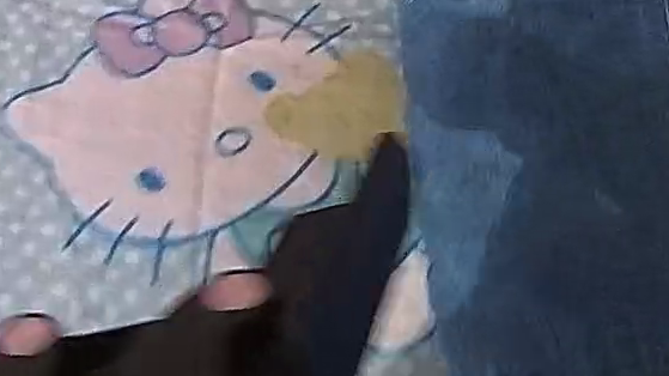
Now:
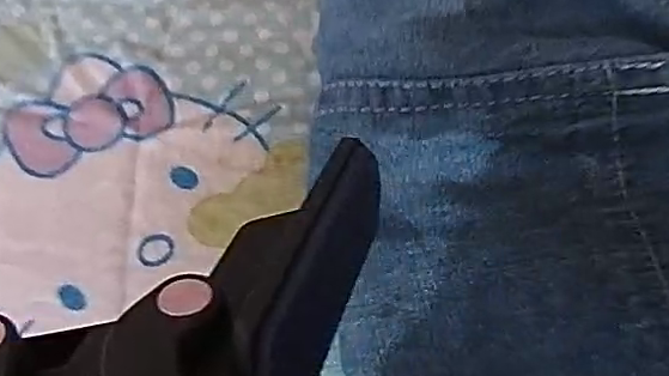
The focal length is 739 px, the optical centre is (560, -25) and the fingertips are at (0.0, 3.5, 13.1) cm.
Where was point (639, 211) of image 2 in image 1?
out of view
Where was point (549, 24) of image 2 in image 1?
out of view
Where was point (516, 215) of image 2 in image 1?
[581, 100]
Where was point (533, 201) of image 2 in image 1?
[595, 88]
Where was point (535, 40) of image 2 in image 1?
out of view
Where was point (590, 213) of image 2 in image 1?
[645, 101]
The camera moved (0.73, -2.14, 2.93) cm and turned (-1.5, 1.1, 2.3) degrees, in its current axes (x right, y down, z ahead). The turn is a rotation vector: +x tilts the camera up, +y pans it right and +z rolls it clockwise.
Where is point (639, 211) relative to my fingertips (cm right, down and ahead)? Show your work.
In image 1: out of view, so can't triangulate
Estimated depth ≈ 13.7 cm
Right of the camera = (x − centre x) × depth / focal length = (639 − 560) × 13.7 / 739 = 1.5 cm
Down from the camera = (y − centre y) × depth / focal length = (211 − (-25)) × 13.7 / 739 = 4.4 cm
Offset = (right, down, depth) − fingertips = (1.5, 4.4, 13.7) − (0.0, 3.5, 13.1) = (1.5, 0.9, 0.6) cm
Is that point where the fingertips would close? maybe
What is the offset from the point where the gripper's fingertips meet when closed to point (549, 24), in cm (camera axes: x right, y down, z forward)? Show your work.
In image 1: out of view, so can't triangulate
Estimated depth ≈ 15.4 cm
Right of the camera = (x − centre x) × depth / focal length = (549 − 560) × 15.4 / 739 = -0.2 cm
Down from the camera = (y − centre y) × depth / focal length = (24 − (-25)) × 15.4 / 739 = 1.0 cm
Offset = (right, down, depth) − fingertips = (-0.2, 1.0, 15.4) − (0.0, 3.5, 13.1) = (-0.2, -2.5, 2.3) cm
Is that point where the fingertips would close? no
